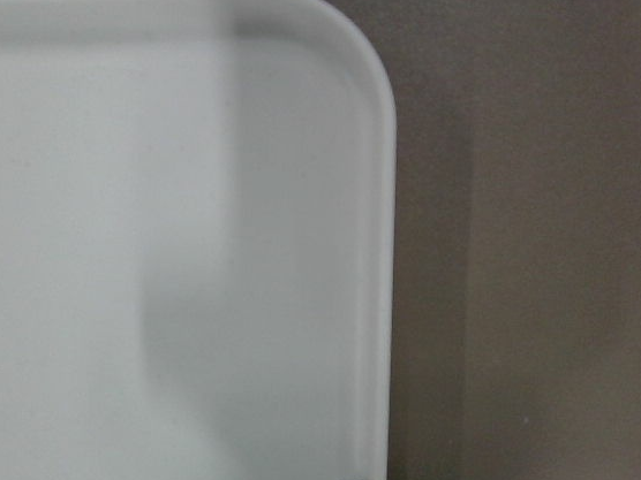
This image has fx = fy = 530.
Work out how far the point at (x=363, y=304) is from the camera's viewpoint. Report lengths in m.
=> About 0.146 m from the camera.
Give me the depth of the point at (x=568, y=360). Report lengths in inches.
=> 5.7 in or so.
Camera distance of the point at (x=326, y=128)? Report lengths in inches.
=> Estimated at 5.7 in.
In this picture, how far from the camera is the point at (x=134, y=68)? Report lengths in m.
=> It's 0.144 m away.
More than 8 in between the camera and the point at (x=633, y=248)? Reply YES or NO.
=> NO
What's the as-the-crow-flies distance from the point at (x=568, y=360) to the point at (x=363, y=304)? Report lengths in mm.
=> Roughly 57 mm.
